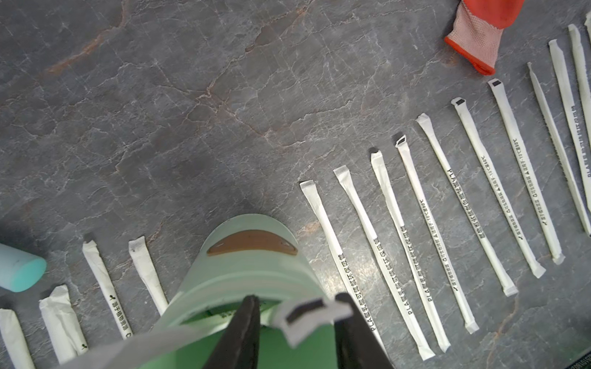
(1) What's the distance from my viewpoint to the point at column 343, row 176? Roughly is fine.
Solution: 26 centimetres
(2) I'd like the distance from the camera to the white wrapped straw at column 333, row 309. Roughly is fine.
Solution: 9 centimetres
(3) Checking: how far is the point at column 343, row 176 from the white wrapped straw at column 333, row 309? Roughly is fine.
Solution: 19 centimetres
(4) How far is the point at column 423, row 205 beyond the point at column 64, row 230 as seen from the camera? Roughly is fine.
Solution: 6 centimetres
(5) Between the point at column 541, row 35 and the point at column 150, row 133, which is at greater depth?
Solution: the point at column 541, row 35
